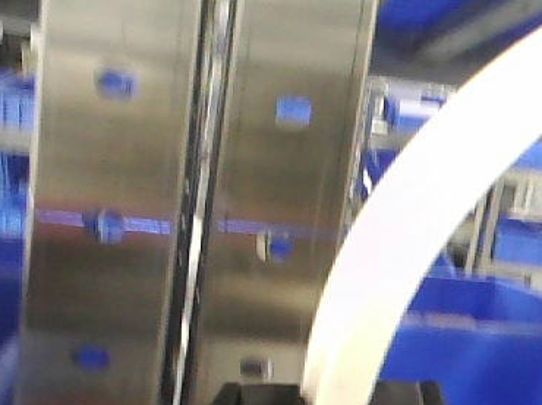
(1) Give the depth of point (161, 208) relative to the camera.
[A] 23.6 cm
[B] 44.9 cm
Solution: [A]
(2) Judging by depth only, is point (233, 151) nearer to the viewer than the white PVC pipe at (466, 126)?
[A] No
[B] Yes
Solution: [A]
(3) Point (435, 348) is how far from the camera?
[A] 67.5 cm
[B] 124.4 cm
Solution: [A]
(4) Guess how far point (328, 78) is from the lens.
[A] 11.3 cm
[B] 23.9 cm
Solution: [B]
